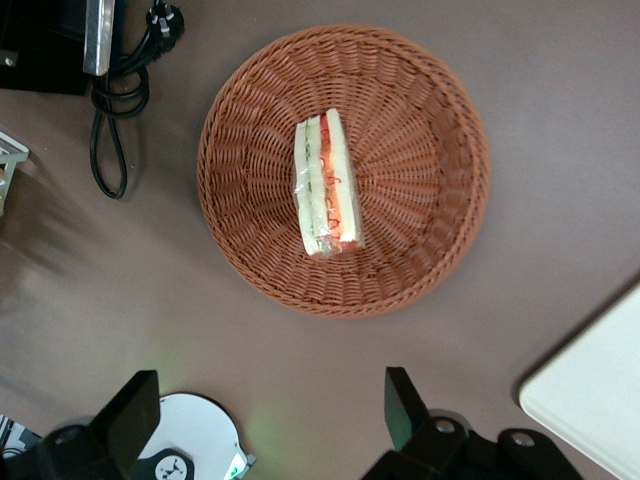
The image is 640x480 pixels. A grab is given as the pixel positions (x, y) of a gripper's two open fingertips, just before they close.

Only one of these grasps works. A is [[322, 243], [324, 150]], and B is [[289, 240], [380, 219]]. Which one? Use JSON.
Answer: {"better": "B", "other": "finger_hits_object"}

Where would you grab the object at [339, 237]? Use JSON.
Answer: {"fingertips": [[279, 207], [369, 188]]}

